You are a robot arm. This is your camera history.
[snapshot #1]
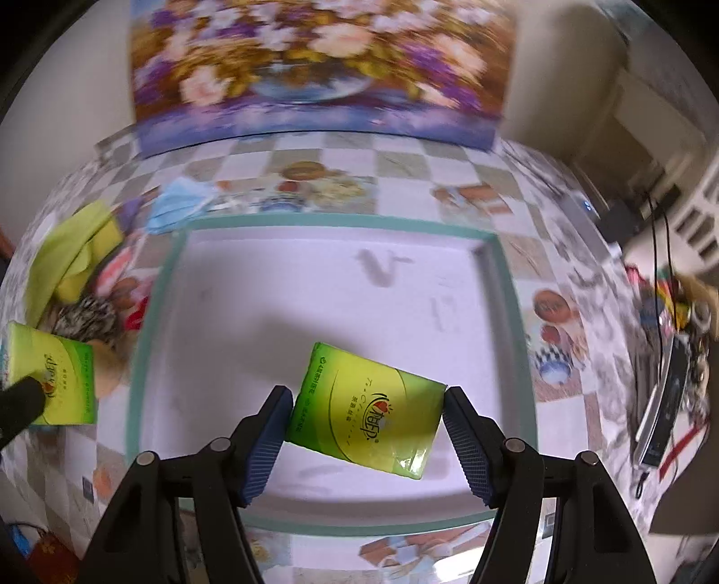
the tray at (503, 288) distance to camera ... 8.4 inches
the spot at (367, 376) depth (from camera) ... 4.5 inches
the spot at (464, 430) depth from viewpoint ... 3.5 inches
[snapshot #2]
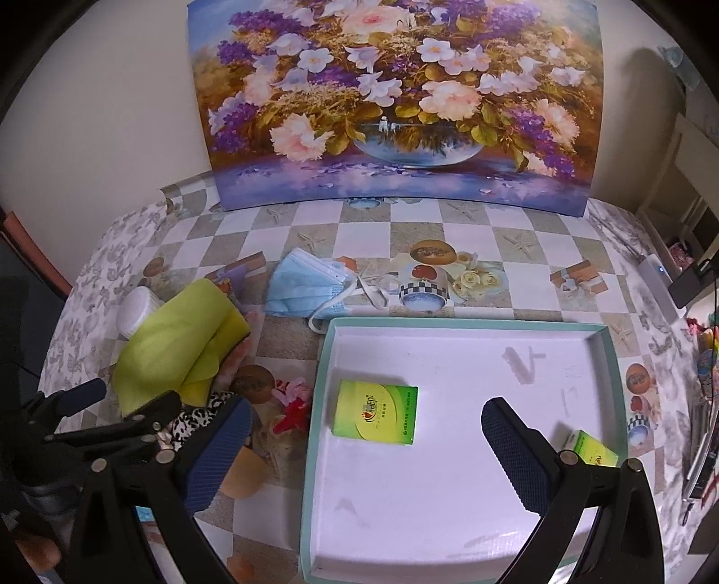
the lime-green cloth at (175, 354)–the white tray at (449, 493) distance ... 9.7 inches
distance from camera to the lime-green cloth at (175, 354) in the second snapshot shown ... 7.0 inches
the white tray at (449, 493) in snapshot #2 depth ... 7.2 inches
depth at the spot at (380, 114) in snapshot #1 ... 12.0 inches
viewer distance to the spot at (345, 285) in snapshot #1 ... 8.7 inches
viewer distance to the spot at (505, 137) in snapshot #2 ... 10.7 inches
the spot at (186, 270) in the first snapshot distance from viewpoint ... 8.4 inches
